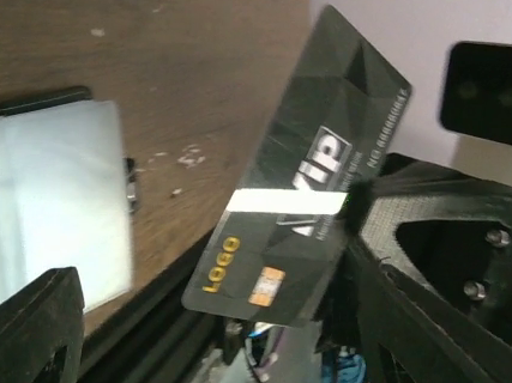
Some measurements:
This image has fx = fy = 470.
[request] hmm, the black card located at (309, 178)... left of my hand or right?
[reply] right
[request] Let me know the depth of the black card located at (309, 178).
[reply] 13.0 cm
